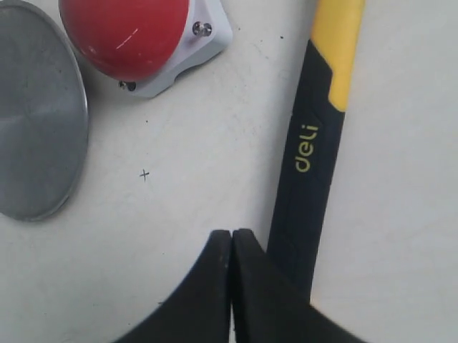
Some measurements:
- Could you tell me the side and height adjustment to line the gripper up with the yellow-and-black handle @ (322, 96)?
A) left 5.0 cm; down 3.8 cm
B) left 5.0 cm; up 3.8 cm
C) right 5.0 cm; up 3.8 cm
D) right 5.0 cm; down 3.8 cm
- C
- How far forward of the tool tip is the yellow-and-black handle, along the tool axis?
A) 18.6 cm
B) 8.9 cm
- B
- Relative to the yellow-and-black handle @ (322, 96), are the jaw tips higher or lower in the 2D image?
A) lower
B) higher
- A
